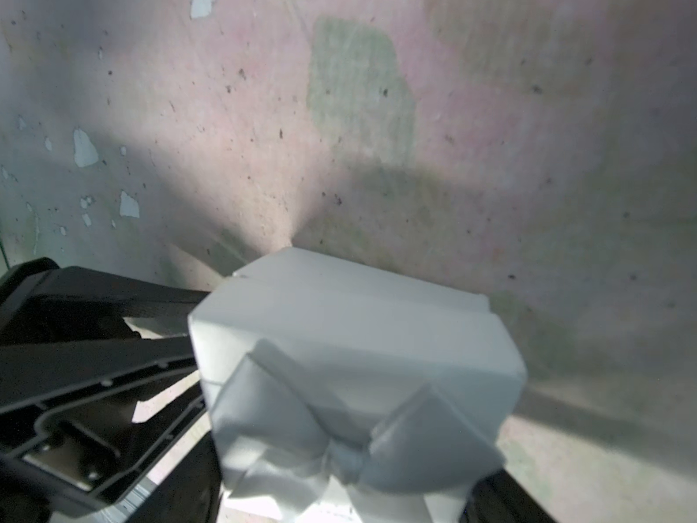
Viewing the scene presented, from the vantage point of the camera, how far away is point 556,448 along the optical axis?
102 mm

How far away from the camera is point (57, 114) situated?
142mm

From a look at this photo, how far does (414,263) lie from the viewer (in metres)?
0.101

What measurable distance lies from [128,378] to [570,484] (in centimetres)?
15.1

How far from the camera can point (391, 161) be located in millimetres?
94

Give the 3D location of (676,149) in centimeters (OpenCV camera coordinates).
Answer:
(7.2, -2.3, 7.2)

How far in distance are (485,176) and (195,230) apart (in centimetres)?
11.7

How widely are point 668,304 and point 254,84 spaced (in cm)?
13.3

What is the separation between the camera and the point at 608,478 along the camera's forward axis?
9.9 centimetres

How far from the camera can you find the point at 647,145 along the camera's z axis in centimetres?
7.4

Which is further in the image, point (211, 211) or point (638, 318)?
point (211, 211)

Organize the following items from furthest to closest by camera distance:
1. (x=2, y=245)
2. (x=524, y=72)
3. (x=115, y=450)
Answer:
(x=2, y=245) → (x=115, y=450) → (x=524, y=72)

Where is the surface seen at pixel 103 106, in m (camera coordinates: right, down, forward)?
(-0.112, -0.066, 0.130)

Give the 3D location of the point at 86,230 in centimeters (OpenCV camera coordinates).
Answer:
(-15.2, -1.7, 16.2)

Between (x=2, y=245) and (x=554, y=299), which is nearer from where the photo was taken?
(x=554, y=299)

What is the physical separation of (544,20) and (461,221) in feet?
0.151

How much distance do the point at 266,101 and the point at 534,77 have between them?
0.257ft

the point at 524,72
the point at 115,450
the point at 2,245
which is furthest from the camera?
the point at 2,245

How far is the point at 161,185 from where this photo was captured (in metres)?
0.131

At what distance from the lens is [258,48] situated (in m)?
0.098

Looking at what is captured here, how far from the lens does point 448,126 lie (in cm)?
8.6
